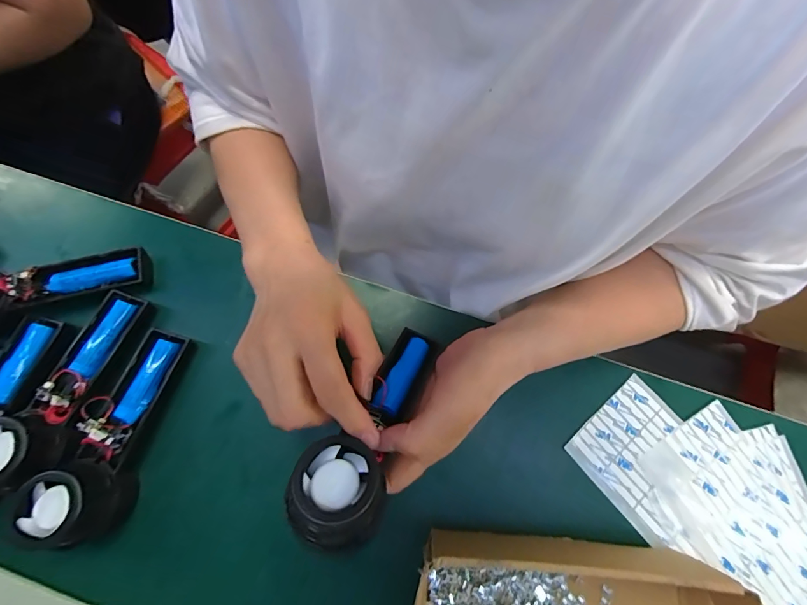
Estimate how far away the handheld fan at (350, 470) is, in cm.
27.3
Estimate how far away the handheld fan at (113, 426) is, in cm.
30.6
